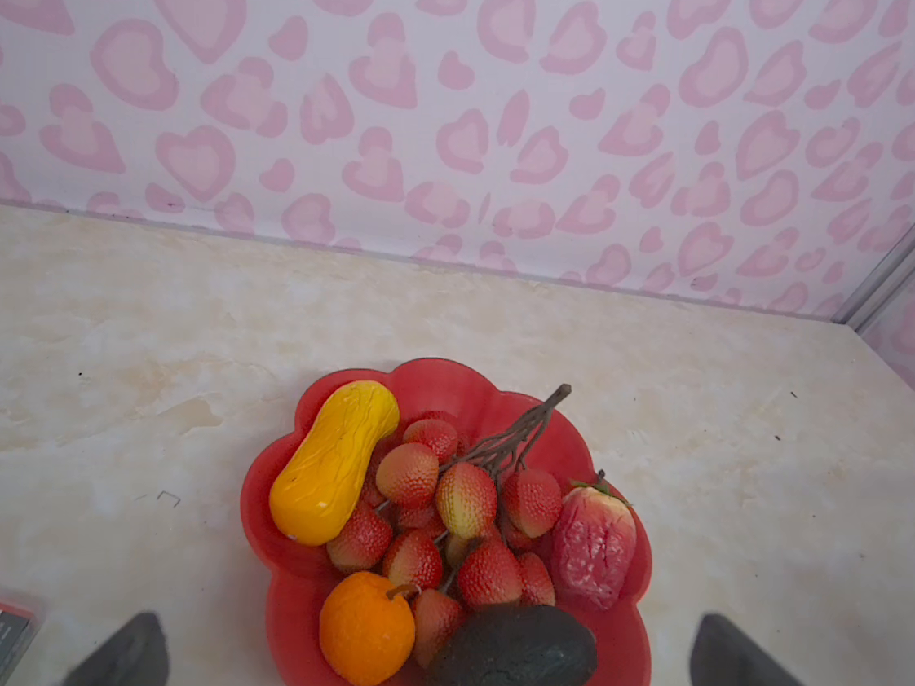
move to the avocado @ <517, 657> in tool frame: right by 4.8 cm / down by 16.3 cm / forward by 11.0 cm
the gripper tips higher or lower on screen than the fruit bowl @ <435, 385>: lower
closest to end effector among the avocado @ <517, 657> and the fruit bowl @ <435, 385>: the avocado
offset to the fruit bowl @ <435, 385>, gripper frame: right by 1.4 cm / down by 13.6 cm / forward by 29.9 cm
